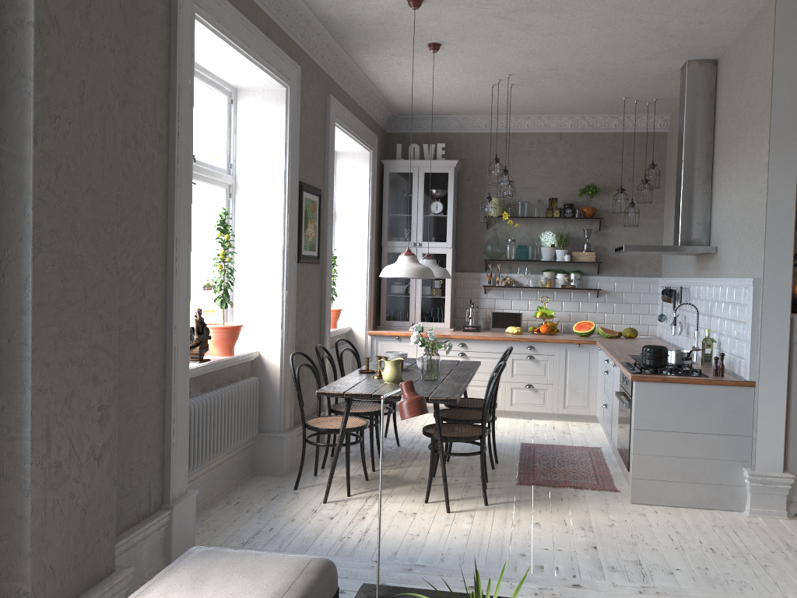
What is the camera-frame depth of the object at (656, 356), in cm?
474.7
